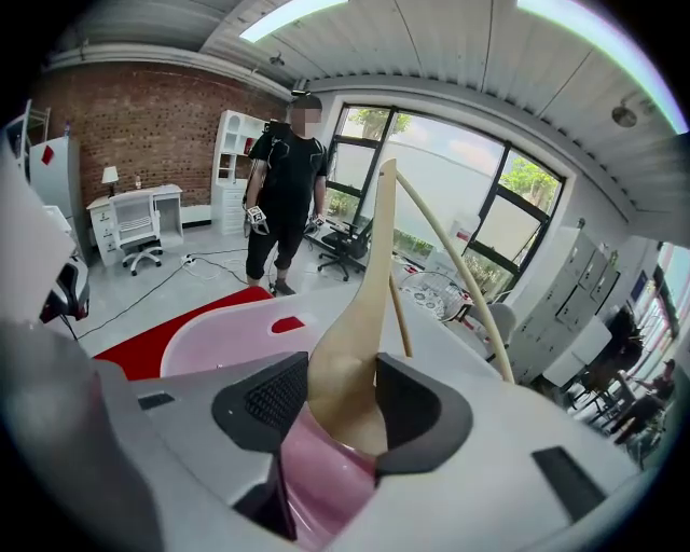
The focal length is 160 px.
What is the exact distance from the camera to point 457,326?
129.3cm

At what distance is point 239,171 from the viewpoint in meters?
2.51

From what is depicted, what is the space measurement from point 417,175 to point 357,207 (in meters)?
1.15

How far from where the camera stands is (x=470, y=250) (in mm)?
2087

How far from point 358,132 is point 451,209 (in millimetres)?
2043

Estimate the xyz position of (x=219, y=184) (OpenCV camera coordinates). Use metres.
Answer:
(-1.983, -1.405, 2.041)

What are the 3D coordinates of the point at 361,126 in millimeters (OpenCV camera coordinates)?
(306, -2545, 2270)

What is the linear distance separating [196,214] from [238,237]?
3.320 ft

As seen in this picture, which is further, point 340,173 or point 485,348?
point 340,173

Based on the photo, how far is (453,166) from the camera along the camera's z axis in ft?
6.08

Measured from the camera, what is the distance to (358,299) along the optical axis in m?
0.11

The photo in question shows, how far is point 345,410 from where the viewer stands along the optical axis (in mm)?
90

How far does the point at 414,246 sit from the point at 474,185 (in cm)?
129.5

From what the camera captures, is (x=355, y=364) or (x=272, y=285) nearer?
(x=355, y=364)

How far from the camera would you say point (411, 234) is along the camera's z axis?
2.49 m

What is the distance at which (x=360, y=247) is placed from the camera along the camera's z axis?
2.17m

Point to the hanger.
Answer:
(360, 322)

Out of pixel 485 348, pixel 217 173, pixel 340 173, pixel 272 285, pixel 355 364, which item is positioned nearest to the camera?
pixel 355 364
